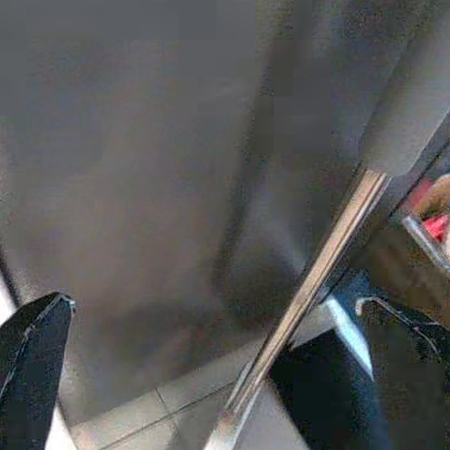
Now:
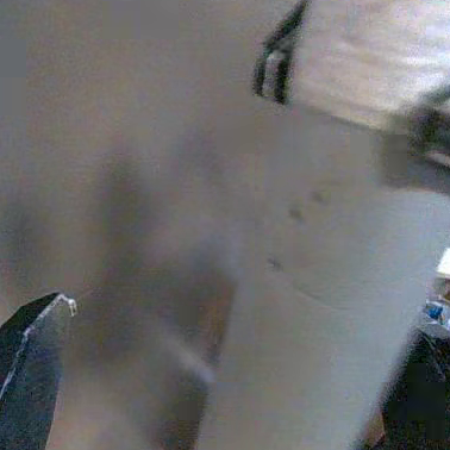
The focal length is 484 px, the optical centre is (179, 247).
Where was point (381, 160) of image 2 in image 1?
moved
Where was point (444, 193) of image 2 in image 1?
moved
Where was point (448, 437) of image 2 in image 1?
on the gripper
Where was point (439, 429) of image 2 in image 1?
on the gripper
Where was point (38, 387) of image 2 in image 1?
on the gripper
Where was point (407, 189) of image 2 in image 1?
moved
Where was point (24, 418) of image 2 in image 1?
on the gripper
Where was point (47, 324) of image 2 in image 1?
on the gripper
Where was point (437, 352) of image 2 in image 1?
on the gripper
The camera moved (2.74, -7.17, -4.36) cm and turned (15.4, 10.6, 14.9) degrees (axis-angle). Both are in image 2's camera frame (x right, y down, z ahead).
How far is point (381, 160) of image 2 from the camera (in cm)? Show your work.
In image 1: it moved, so can't triangulate
Depth by eye ≈ 6.8 cm
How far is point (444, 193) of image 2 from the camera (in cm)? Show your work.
In image 1: it moved, so can't triangulate
Depth by eye ≈ 7.0 cm
